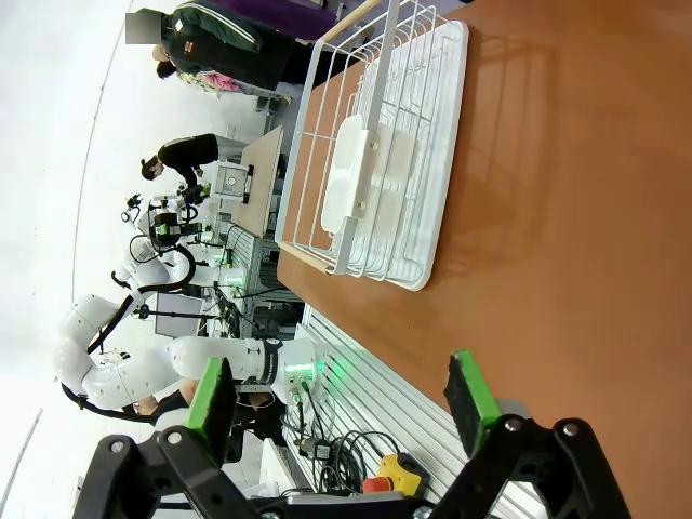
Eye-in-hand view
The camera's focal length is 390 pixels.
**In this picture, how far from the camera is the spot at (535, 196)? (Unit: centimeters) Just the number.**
39.4

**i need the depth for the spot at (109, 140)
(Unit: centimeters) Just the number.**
406.6

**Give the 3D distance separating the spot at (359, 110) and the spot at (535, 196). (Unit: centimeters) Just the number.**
52.6

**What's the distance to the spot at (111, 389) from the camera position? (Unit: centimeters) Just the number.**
80.2

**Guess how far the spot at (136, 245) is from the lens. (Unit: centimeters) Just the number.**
101.0

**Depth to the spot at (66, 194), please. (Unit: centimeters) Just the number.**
387.2

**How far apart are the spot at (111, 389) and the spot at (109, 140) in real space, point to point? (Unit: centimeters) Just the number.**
445.6

